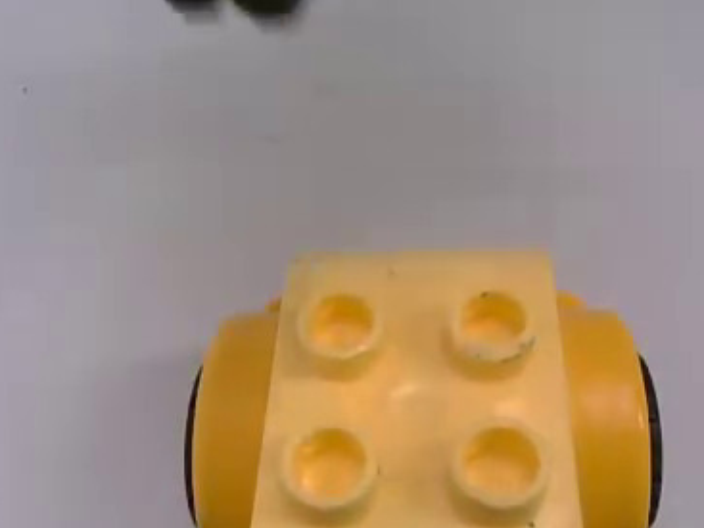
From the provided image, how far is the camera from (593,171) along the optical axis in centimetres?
16.4

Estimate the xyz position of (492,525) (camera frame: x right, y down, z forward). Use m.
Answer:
(0.014, 0.026, 0.071)

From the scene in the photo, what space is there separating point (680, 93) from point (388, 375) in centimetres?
13.8

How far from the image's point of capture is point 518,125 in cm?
17.7

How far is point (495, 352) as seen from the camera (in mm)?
80

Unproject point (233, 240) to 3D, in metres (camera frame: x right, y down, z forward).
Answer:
(-0.024, -0.004, 0.157)

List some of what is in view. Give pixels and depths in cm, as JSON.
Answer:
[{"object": "pale yellow block", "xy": [419, 408], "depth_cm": 7.9}]

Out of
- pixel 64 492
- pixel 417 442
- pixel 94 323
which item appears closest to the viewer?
pixel 417 442

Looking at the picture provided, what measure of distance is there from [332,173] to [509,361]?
0.097m

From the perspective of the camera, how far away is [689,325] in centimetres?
13.4

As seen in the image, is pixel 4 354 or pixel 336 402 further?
pixel 4 354

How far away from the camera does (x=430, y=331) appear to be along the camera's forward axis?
0.085 meters

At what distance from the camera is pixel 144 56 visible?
205 mm

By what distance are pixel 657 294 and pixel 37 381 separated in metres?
0.115

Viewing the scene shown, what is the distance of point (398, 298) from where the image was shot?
3.47 inches

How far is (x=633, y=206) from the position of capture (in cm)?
15.6

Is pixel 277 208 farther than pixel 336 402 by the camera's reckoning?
Yes

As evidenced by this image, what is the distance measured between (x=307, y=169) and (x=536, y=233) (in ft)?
0.173
